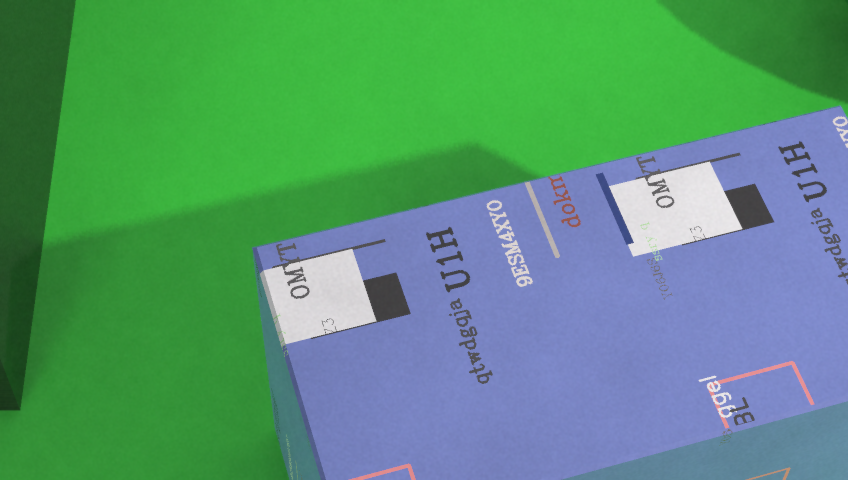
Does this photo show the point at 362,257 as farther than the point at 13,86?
No

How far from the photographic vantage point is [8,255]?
1.251ft

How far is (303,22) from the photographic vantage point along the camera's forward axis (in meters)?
0.459

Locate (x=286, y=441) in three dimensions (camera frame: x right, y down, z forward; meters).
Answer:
(-0.029, 0.043, 0.364)

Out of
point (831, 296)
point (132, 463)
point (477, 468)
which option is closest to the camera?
point (477, 468)

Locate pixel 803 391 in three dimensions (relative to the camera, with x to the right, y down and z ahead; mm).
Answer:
(69, 27, 312)

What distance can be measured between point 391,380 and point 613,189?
61 millimetres

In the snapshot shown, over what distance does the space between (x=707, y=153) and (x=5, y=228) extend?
15.4 cm

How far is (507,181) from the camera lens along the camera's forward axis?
0.431m

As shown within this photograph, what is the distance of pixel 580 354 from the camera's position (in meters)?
0.315

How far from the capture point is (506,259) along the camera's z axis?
1.072 ft

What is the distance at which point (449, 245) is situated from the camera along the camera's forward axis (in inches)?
12.93

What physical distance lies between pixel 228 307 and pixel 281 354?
0.298 ft

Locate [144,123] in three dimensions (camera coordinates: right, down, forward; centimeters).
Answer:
(-7.1, -3.0, 43.9)

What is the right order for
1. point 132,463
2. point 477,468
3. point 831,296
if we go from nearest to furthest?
point 477,468, point 831,296, point 132,463

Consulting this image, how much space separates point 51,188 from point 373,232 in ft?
0.422

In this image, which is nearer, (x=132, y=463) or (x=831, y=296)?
(x=831, y=296)

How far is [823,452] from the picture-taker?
1.079 ft

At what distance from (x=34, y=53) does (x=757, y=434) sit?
19.8 cm

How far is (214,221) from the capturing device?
1.387 ft

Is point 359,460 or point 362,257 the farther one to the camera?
point 362,257

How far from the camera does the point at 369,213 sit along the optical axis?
0.425 m
